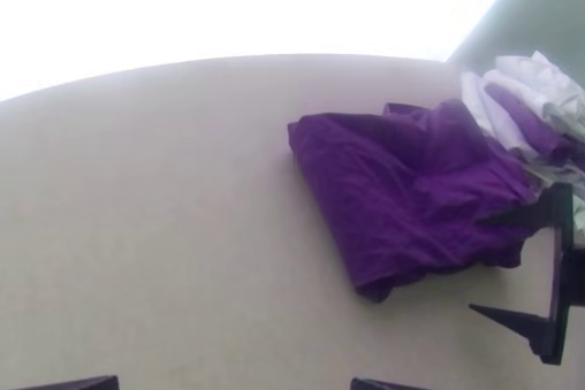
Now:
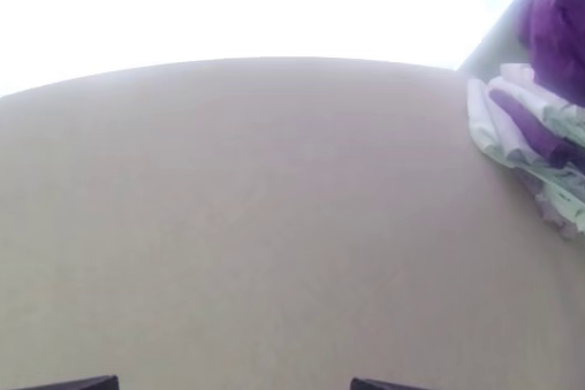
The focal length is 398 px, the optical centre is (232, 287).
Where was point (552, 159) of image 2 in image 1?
[551, 157]
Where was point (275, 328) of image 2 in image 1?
[266, 362]
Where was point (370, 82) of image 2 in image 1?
[360, 78]
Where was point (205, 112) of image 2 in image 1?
[183, 119]
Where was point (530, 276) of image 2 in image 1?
[530, 281]
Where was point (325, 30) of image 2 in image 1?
[310, 22]
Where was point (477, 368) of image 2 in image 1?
[478, 386]
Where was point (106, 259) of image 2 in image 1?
[79, 294]
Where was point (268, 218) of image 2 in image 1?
[255, 238]
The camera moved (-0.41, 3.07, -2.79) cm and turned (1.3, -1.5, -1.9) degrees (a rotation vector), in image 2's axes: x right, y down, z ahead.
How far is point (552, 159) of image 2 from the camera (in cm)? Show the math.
In image 1: (551, 157)
Lens distortion: too large to triangulate
Depth ≈ 43.4 cm
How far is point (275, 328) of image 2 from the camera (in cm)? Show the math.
In image 1: (266, 362)
Lens distortion: small
Corrected for the turn = (266, 362) rotated by (-1.3, 1.5, 1.9) degrees = (274, 373)
Shift in y = 373 - 328 = 45 px
Pixels from centre = 373 - 287 = 86 px
Depth = (focal length * move down - pixels from centre * move ahead) / shift = (398 * 3.07 - 86 * (-2.79)) / 45 = (1221.86 - (-239.94)) / 45 = 1461.8 / 45 = 32.5 cm
